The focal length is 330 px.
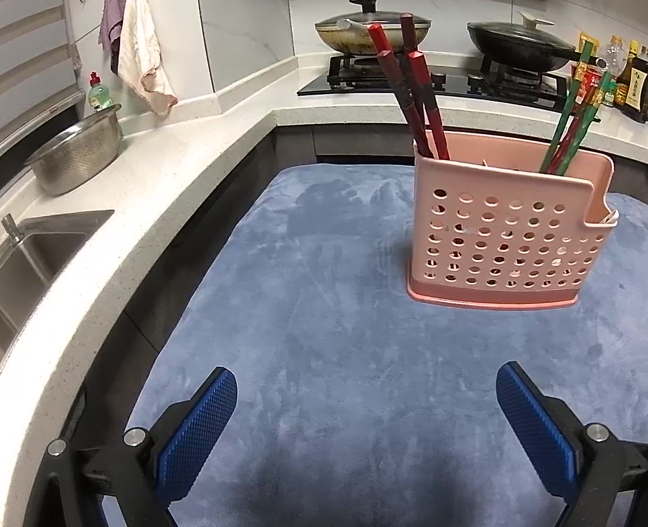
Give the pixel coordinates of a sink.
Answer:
[20, 267]

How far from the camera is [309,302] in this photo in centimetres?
31.7

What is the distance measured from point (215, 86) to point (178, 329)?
579mm

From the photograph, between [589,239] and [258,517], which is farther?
[589,239]

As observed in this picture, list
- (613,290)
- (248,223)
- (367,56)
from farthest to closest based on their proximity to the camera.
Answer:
(367,56) → (248,223) → (613,290)

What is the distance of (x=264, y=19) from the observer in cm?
77.7

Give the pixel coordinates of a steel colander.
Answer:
(78,151)

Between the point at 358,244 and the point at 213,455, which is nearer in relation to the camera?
the point at 213,455

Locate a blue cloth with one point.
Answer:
[363, 352]

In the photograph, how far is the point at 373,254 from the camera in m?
0.352

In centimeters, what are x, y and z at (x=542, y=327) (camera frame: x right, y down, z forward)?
(20.3, 6.0, 25.0)

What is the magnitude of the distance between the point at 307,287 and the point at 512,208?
0.679ft

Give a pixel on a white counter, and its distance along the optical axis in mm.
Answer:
[99,257], 323 mm

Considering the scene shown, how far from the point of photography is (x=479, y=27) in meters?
0.626

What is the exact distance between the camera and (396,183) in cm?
45.3

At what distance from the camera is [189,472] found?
0.068 metres

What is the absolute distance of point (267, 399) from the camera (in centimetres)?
24.8

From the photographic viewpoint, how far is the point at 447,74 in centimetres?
81.1

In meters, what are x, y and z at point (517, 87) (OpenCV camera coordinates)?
(0.496, -0.477, 0.658)

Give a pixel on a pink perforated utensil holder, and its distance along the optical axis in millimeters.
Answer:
[508, 236], 223 millimeters

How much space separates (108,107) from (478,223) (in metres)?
0.919

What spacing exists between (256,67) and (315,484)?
0.958 metres
